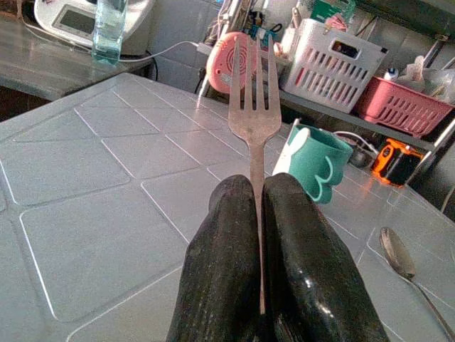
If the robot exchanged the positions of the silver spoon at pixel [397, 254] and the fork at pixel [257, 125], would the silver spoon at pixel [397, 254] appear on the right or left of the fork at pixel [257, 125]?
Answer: left
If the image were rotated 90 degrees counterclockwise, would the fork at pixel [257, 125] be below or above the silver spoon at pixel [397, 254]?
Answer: below
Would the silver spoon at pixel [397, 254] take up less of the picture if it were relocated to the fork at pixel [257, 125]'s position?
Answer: no
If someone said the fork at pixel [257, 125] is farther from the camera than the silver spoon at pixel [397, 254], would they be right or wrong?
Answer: wrong
